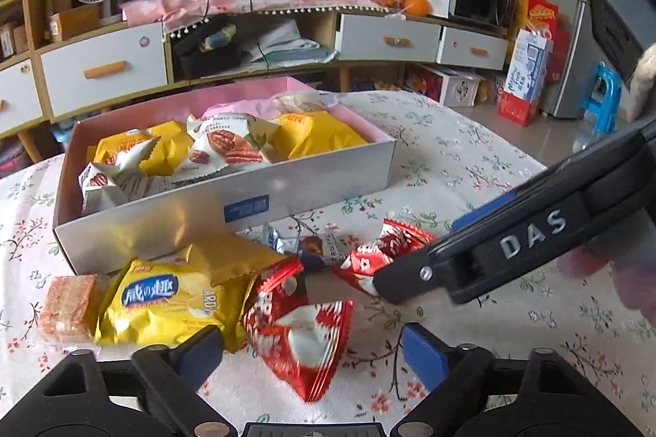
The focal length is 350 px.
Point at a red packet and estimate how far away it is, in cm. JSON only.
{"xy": [398, 237], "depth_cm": 19.1}
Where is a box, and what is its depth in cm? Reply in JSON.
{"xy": [525, 80], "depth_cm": 124.7}
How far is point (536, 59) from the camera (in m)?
1.150
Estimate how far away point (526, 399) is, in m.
0.063
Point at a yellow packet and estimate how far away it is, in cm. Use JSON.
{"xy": [315, 133], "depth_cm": 24.5}
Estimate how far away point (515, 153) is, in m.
0.377
